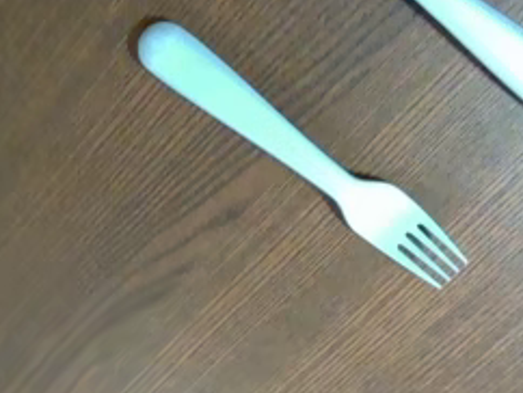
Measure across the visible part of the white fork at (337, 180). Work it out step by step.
Real span ~ 16.9 cm
Edges: (140, 35), (458, 270)
Span in pixels = sqrt((458 - 140)**2 + (270 - 35)**2) = 395 px
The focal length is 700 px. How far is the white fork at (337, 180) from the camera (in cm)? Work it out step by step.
Depth = focal length * real span / span in pixels = 700 * 16.9 / 395 = 29.9 cm
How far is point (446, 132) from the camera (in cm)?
28.7
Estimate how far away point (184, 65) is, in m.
0.28
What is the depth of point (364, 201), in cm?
29.1
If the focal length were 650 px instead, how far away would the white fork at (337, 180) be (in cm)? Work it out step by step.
Depth = focal length * real span / span in pixels = 650 * 16.9 / 395 = 27.8 cm
